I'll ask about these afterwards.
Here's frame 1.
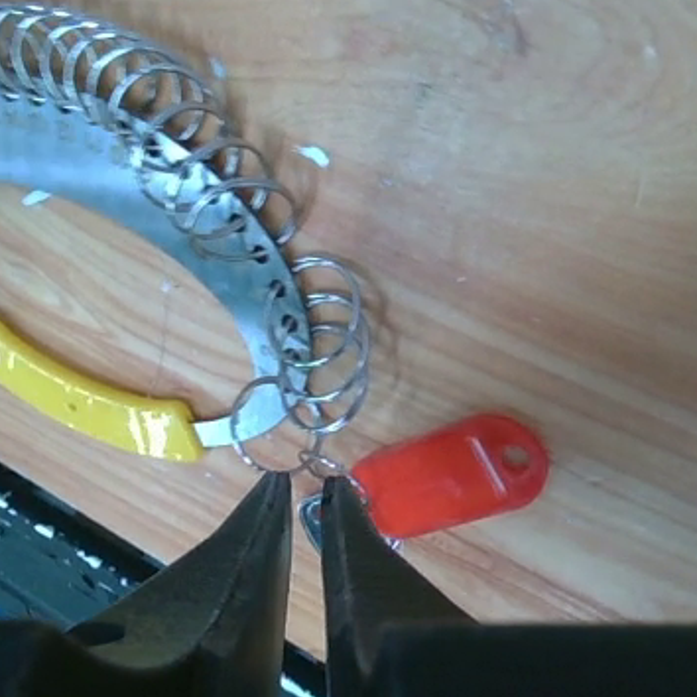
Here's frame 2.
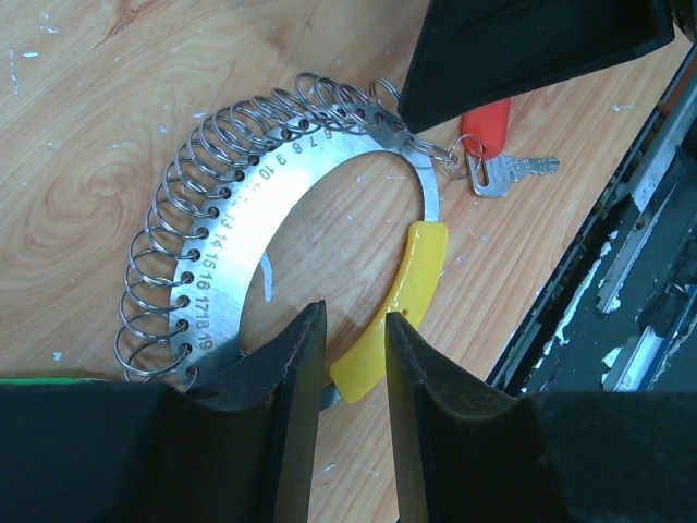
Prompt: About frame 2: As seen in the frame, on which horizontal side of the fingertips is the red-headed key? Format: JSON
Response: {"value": "right"}

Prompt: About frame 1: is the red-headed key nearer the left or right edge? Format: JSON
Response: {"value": "right"}

